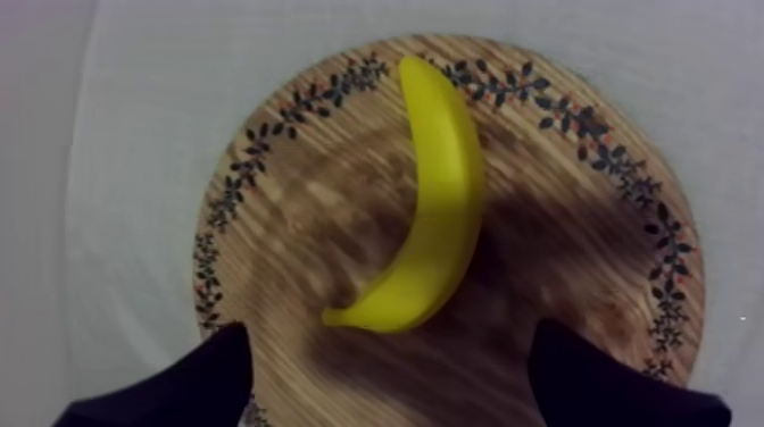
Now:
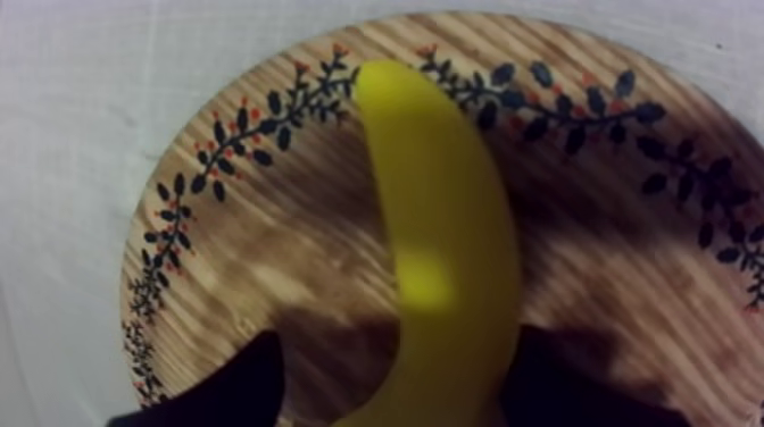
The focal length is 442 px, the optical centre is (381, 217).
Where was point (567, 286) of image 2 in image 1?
[500, 186]
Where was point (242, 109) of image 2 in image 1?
[313, 84]
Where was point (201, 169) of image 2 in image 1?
[281, 120]
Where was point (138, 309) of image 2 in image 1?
[213, 222]
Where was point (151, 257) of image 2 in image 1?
[233, 181]
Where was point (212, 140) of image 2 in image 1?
[291, 101]
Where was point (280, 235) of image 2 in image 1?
[329, 160]
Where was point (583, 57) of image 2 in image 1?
[504, 56]
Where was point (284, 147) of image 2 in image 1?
[338, 105]
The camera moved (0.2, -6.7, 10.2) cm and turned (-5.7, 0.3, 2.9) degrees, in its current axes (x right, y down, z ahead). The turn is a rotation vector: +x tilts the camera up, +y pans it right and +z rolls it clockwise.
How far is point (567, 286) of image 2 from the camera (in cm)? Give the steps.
In image 1: (500, 186)
Lens distortion: too large to triangulate
Depth by eye ≈ 13.1 cm
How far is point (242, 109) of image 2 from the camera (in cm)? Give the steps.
In image 1: (313, 84)
Lens distortion: too large to triangulate
Depth by eye ≈ 15.3 cm
